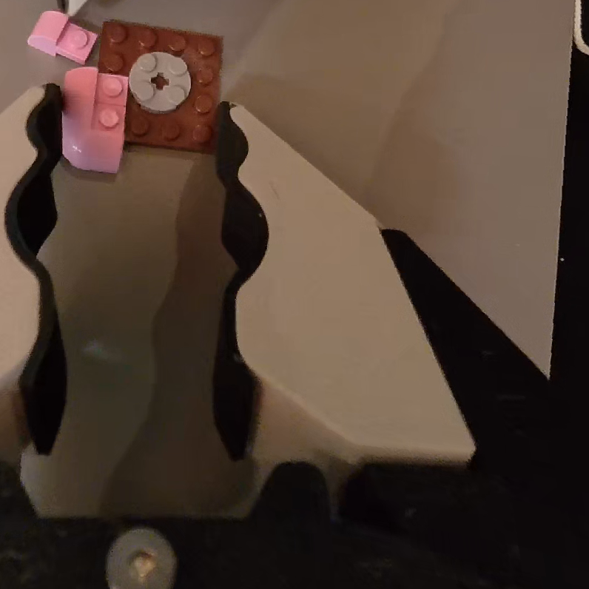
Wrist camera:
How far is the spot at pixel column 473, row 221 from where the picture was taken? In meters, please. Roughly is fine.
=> 0.18
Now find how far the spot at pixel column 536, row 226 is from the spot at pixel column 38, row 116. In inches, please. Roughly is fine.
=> 6
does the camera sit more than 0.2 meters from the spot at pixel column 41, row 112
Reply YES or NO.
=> NO
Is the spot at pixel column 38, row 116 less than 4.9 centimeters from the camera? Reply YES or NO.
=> NO
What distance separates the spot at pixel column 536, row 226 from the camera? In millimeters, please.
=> 189
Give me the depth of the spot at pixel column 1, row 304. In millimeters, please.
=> 75
